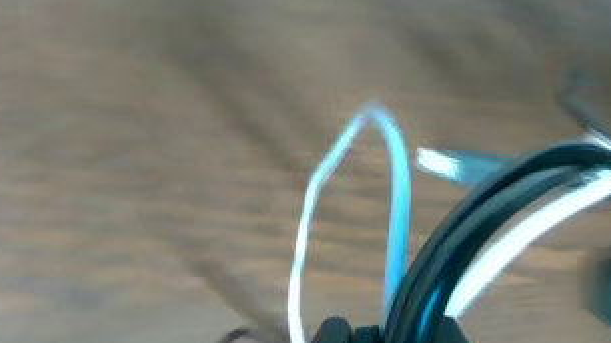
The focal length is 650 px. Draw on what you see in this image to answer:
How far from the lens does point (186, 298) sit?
35.7 cm

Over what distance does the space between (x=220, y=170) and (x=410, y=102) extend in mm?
136

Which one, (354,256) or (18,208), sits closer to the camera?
(18,208)

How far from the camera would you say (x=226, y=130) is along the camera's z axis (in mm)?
385

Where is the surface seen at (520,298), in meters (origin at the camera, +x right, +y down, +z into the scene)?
(0.143, 0.084, 0.422)

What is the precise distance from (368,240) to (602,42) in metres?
0.273

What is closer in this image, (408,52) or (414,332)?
(414,332)

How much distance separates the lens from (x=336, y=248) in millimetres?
389

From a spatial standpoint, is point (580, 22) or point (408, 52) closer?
point (408, 52)

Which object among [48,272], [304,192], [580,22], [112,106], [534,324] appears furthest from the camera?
[580,22]

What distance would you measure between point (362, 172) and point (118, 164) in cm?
14.2

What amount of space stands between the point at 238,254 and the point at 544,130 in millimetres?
242

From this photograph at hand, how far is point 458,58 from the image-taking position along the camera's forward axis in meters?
0.451

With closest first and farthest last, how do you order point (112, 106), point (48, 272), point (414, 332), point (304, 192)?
point (414, 332)
point (48, 272)
point (112, 106)
point (304, 192)

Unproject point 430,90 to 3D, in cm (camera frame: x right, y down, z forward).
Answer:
(8.6, -5.6, 43.7)

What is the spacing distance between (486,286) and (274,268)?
14.1cm

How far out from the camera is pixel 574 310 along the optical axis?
43.3 centimetres

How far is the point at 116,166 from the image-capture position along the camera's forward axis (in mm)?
361

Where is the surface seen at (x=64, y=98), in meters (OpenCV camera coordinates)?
(-0.126, -0.040, 0.361)

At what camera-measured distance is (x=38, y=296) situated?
33.7 cm

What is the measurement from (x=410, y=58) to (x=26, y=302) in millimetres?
268

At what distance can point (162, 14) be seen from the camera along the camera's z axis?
15.30 inches

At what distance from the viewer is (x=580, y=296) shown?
437mm
